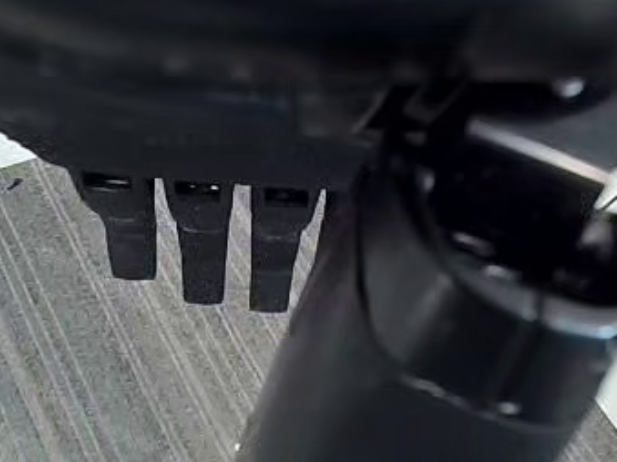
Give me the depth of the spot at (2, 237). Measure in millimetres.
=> Roughly 668mm.
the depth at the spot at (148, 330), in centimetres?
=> Its depth is about 64.3cm.
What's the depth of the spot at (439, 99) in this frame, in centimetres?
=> 5.9cm or so.
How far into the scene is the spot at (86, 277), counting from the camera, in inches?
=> Maybe 26.0in.
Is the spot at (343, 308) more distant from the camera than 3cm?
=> Yep
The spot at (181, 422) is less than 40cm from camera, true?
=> Nope
